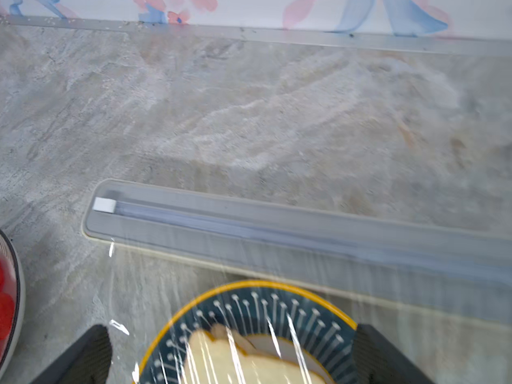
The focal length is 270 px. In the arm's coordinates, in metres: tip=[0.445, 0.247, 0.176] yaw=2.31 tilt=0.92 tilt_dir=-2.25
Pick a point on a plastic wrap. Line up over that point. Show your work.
Plastic wrap: at (243, 365)
Going straight down, the gripper lands at: (272, 329)
Error right in the image ≈ -0.020 m
Error up in the image ≈ -0.021 m
Image right, in the arm's axes = (cos(yaw), sin(yaw)) = (cos(2.31), sin(2.31)) = (-0.674, 0.739)
Image up, in the arm's axes = (-sin(yaw), cos(yaw)) = (-0.739, -0.674)
Move = error right · image right + error up · image up = -0.020 · (-0.674, 0.739) + (-0.021) · (-0.739, -0.674) = (0.029, -0.001) m
Goal = tip + move = (0.445, 0.247) + (0.029, -0.001) = (0.474, 0.246) m
Distance to move = √(0.029² + (-0.001)²) = 0.029 m
Lined up already (within 0.02 m)? 0.029 ≥ 0.02, so no
